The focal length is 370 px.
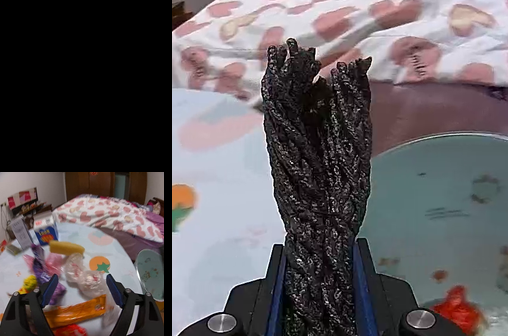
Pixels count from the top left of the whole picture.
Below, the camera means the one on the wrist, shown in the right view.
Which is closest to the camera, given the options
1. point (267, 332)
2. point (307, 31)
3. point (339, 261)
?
point (267, 332)

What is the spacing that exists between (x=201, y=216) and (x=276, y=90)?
0.163 m

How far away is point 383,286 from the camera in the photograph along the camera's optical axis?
98mm

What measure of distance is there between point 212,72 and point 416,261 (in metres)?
0.713

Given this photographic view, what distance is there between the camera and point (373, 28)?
0.746 m

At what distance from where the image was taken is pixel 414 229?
0.358 m

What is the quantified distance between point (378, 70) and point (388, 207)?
46.4 cm

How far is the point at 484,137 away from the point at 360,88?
0.197m

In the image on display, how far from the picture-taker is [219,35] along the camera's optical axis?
88.1cm

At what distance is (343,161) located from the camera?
13.0 cm

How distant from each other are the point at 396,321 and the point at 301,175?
2.39 inches

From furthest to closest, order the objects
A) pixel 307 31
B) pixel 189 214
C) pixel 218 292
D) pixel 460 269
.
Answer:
pixel 307 31 → pixel 460 269 → pixel 189 214 → pixel 218 292

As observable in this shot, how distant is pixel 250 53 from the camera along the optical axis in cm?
83.6

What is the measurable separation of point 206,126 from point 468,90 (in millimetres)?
519

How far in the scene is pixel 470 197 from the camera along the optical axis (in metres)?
0.336

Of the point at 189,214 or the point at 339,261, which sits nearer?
the point at 339,261

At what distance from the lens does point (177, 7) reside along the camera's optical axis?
7.400 feet

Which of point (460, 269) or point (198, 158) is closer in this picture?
point (198, 158)

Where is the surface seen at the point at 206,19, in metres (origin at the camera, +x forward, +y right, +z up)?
(0.987, -0.396, 0.444)

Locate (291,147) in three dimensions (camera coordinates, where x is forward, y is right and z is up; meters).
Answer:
(0.129, -0.017, 0.007)

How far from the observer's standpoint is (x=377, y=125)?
2.558ft

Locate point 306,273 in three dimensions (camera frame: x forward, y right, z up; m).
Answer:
(0.111, -0.010, -0.033)
